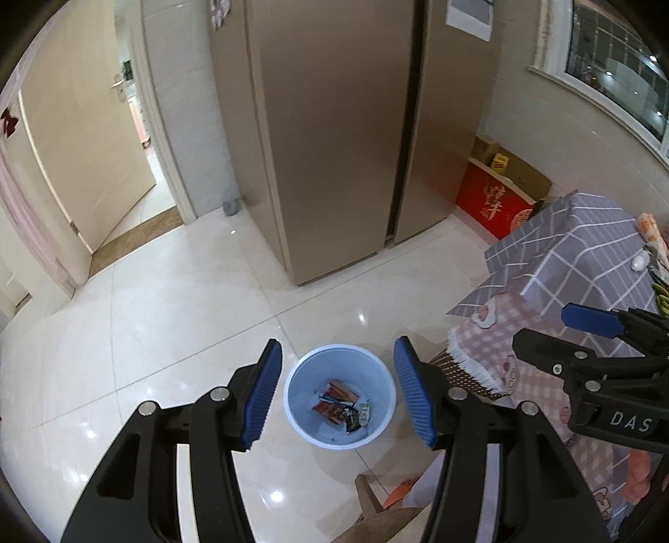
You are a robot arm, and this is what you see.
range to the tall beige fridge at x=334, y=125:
56.2cm.
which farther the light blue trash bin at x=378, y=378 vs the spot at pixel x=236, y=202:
The spot at pixel x=236, y=202.
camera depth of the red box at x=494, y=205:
111.6cm.
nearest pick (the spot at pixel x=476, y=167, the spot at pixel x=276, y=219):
The spot at pixel x=276, y=219.
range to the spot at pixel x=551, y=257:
20.7cm.
